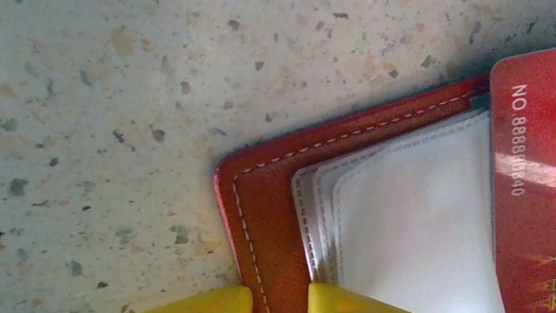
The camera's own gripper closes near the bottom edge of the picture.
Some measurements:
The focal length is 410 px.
- tool tip to the red card holder @ column 253, row 178: 3.2 cm
- TCP correction for the red credit card @ column 550, row 94: 5.5 cm right, 4.6 cm up
